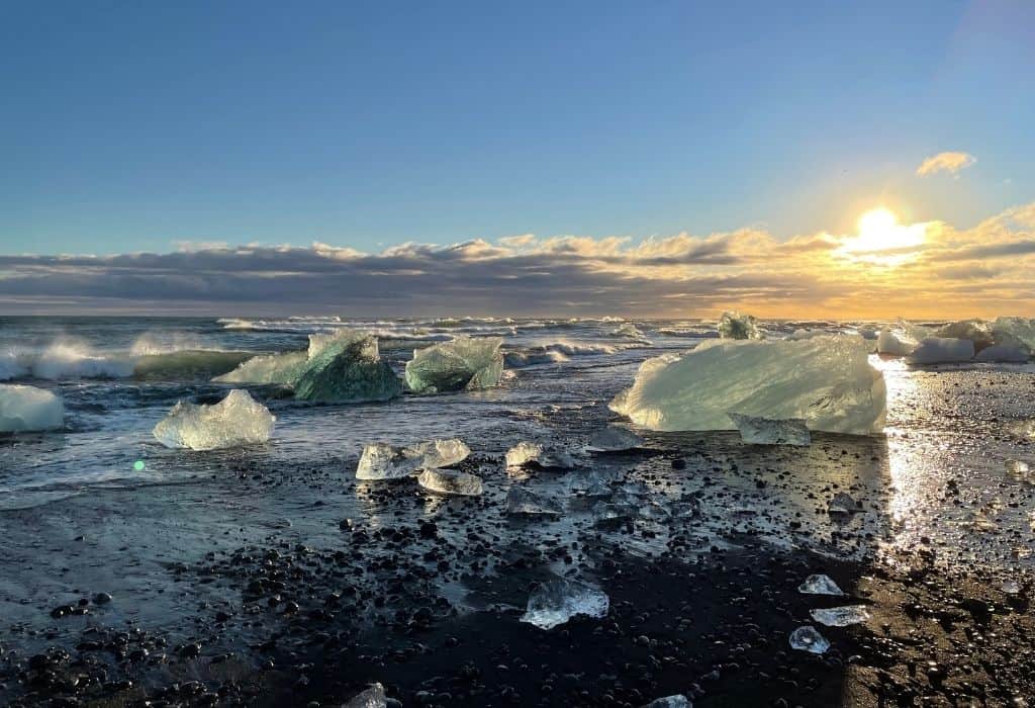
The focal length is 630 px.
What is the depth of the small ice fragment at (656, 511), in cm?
471.7
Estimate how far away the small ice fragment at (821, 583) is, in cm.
334.6
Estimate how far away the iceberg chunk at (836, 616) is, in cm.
303.5
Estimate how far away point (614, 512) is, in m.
4.695
